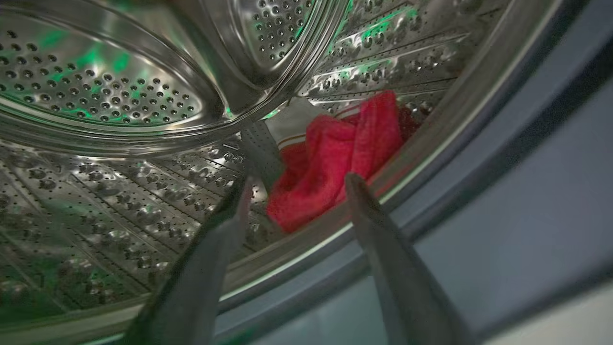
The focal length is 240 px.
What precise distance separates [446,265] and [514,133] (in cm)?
8.2

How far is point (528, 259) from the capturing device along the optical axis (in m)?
0.112

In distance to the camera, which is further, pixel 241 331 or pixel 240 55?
pixel 240 55

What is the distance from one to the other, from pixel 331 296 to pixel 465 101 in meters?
0.155

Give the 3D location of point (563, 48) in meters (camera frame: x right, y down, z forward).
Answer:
(0.120, -0.055, 0.102)

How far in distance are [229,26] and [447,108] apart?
30.6 centimetres

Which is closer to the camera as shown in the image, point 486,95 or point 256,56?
point 486,95

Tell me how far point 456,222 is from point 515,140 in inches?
2.16

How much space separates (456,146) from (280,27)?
1.036 feet

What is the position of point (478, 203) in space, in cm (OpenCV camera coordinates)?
(10.0, 2.1, 13.4)

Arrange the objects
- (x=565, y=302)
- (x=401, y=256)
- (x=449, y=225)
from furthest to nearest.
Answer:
(x=449, y=225) > (x=565, y=302) > (x=401, y=256)

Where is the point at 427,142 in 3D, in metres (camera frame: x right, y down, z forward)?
(0.083, -0.016, 0.159)

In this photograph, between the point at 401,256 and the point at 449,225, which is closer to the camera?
the point at 401,256

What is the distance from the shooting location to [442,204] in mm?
150

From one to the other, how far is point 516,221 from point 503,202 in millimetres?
11

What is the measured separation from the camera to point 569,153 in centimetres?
10.0

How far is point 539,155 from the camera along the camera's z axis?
11.1 cm

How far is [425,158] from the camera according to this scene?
15.6cm

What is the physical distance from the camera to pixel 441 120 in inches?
6.15

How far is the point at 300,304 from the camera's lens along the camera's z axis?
167mm

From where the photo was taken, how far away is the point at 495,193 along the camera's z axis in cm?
12.7

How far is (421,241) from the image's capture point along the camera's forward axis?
15.3cm

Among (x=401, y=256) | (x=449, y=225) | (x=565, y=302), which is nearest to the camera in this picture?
(x=401, y=256)
